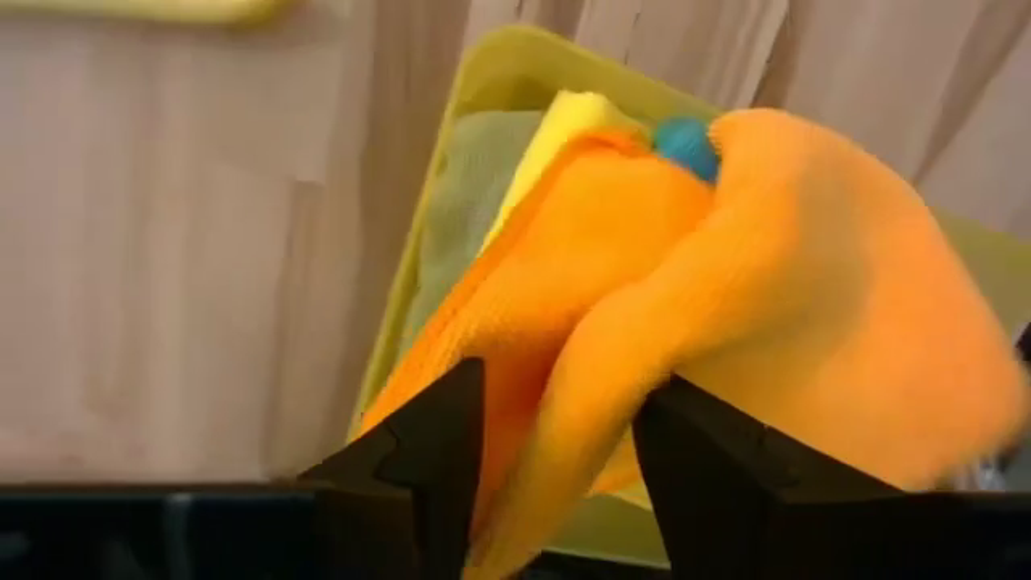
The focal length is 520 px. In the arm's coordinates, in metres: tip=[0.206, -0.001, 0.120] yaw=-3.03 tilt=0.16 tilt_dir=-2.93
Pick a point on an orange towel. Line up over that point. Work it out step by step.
Orange towel: at (563, 410)
Where the gripper would land: (567, 385)
Error right in the image: about -0.006 m
Error up in the image: about 0.007 m, after correcting for the viewing angle (in raw pixels, the point is below the landing spot)
Image right, in the arm's axes = (cos(yaw), sin(yaw)) = (cos(-3.03), sin(-3.03)) = (-0.994, -0.111)
Image up, in the arm's axes = (-sin(yaw), cos(yaw)) = (0.111, -0.994)
Move = error right * image right + error up * image up = -0.006 * (-0.994, -0.111) + 0.007 * (0.111, -0.994) = (0.007, -0.006) m
New position = tip + move = (0.206, -0.001) + (0.007, -0.006) = (0.213, -0.007) m
Length of the move = sqrt(0.007^2 + (-0.006)^2) = 0.009 m
Lined up already (within 0.02 m)? 0.009 < 0.02, so yes
